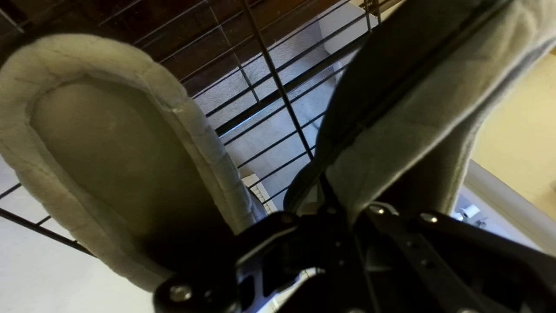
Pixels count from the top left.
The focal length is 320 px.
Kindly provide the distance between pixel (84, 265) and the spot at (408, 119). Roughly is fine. 83 cm
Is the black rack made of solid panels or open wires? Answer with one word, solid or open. Open
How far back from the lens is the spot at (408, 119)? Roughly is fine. 12 cm
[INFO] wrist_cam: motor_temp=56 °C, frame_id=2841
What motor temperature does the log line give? The log line gives a motor temperature of 56 °C.
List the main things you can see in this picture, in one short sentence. There are two pale items with thick padded edges, a black wire rack, and a dark gripper at the bottom.
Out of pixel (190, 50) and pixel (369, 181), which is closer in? pixel (369, 181)
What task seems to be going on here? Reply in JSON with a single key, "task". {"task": "handling a pale, padded-edged item at a black wire rack"}
